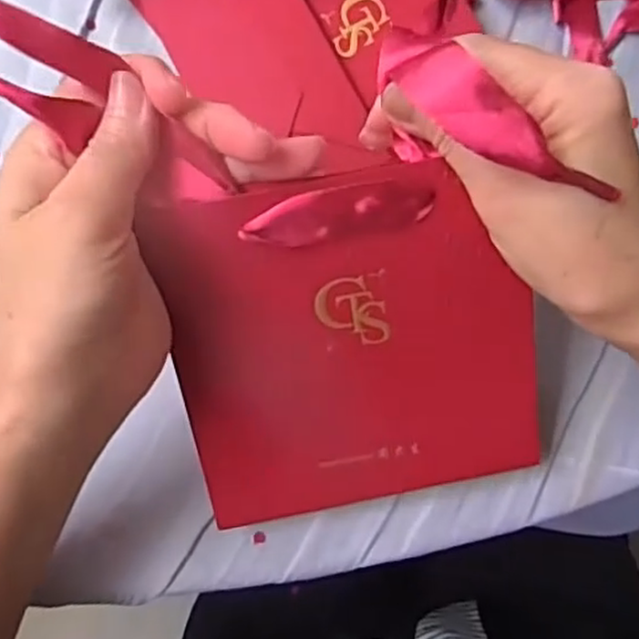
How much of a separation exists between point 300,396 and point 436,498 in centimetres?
8.2

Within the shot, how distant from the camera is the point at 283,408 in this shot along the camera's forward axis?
28.0 centimetres

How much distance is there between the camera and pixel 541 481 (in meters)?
0.310

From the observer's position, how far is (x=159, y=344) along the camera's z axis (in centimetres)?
24.8

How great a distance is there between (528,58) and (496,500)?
7.34 inches

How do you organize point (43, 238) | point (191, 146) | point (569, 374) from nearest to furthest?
point (43, 238) → point (191, 146) → point (569, 374)

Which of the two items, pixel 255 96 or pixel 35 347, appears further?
pixel 255 96

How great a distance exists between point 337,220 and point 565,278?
0.257ft

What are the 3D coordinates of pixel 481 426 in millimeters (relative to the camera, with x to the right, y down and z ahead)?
(67, 44, 287)

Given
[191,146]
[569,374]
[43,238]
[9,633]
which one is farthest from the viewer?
[569,374]

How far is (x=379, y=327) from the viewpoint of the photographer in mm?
268

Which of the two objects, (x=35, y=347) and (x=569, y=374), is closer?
(x=35, y=347)

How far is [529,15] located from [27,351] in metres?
0.295

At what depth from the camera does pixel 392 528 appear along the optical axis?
0.307m

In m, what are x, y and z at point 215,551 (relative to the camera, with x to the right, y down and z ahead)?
(-0.045, 0.101, 0.306)

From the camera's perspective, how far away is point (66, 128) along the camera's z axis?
0.229 meters

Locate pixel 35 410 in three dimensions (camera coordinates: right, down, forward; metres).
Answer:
(-0.088, 0.029, 0.222)

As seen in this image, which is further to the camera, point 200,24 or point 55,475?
point 200,24

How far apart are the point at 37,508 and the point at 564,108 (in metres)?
0.219

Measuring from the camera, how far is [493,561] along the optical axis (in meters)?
0.461

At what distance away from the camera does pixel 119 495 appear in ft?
1.026

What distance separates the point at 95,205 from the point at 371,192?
8.8 centimetres

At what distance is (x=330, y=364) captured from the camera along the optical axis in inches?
10.72
